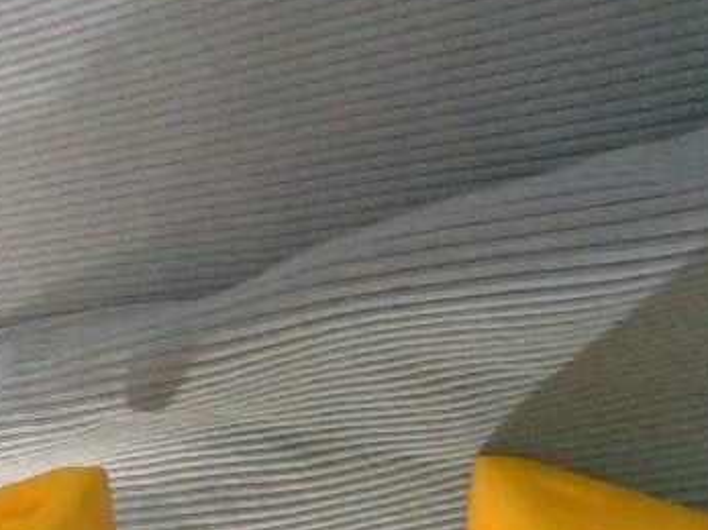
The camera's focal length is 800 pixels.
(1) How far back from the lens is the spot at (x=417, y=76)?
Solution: ~9.0 cm
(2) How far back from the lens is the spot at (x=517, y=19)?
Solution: ~8.5 cm
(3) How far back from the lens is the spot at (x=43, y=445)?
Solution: ~12.1 cm
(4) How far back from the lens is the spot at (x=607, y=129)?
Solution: ~8.7 cm
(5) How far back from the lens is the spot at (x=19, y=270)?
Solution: ~11.7 cm
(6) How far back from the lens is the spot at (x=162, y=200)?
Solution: ~10.6 cm
